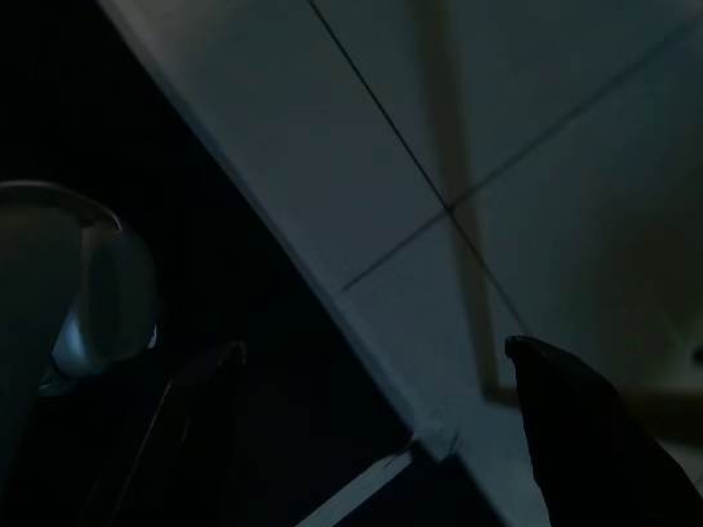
### How far back from the lens is the point at (404, 292) (centimetres)? Roughly is fine. Just the number.
66

### How far back from the lens is the point at (552, 158) (centimetres)? Roughly is fine. Just the number.
73

### How far back from the lens is the point at (621, 176) (centimetres)? Roughly is fine. Just the number.
80

### How far back from the lens is the point at (152, 13) (centimetres)? Roughly is fine. Just the number.
56

